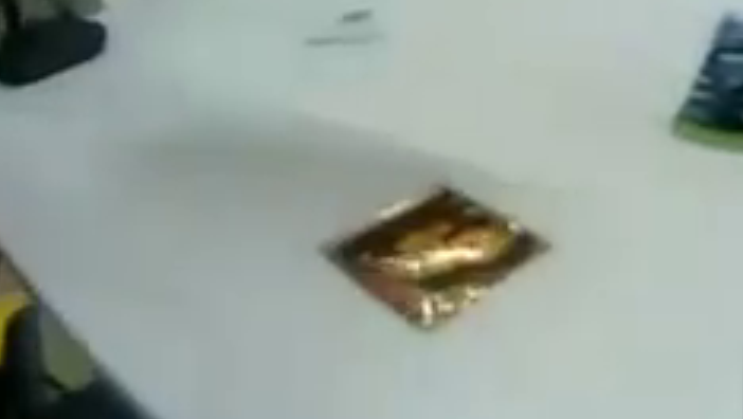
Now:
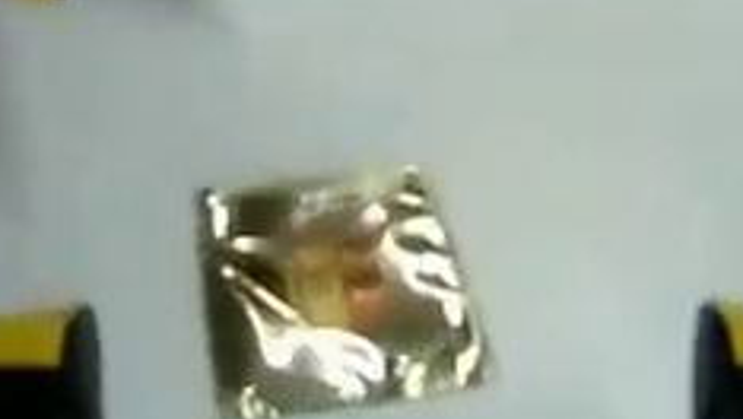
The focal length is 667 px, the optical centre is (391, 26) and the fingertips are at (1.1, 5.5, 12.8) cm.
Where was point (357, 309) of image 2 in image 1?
[458, 247]
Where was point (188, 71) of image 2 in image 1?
[255, 197]
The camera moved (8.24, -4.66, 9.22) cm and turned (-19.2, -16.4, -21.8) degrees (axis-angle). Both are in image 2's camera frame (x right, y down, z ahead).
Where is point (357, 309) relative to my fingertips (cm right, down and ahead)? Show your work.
Match in image 1: (458, 247)
Lens distortion: large, but it has little effect on this depth
Corrected for the turn = (458, 247) rotated by (19.2, 16.4, 21.8) degrees = (602, 70)
Parallax in x = 602 - 357 = 245 px
Pixels from centre = 602 - 391 = 211 px
Depth = (focal length * move right - pixels from centre * move ahead) / parallax = (667 * 8.24 - 211 * 9.22) / 245 = (5496.08 - 1945.42) / 245 = 3550.66 / 245 = 14.5 cm
Right of the camera ~ -0.8 cm
Down from the camera ~ 6.6 cm
From the fingertips = (right, down, depth) - fingertips = (-0.8, 6.6, 14.5) - (1.1, 5.5, 12.8) = (-1.9, 1.1, 1.7) cm
Would closing now pinch that exact spot? no
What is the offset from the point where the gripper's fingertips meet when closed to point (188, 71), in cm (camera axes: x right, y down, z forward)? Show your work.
Match in image 1: (255, 197)
Lens distortion: small
Corrected for the turn = (255, 197) rotated by (19.2, 16.4, 21.8) degrees = (436, -52)
Parallax in x = 436 - 188 = 248 px
Pixels from centre = 436 - 391 = 45 px
Depth = (focal length * move right - pixels from centre * move ahead) / parallax = (667 * 8.24 - 45 * 9.22) / 248 = (5496.08 - 414.9) / 248 = 5081.18 / 248 = 20.5 cm
Right of the camera ~ -6.5 cm
Down from the camera ~ 1.4 cm
From the fingertips = (right, down, depth) - fingertips = (-6.5, 1.4, 20.5) - (1.1, 5.5, 12.8) = (-7.6, -4.1, 7.7) cm
Would closing now pinch that exact spot? no
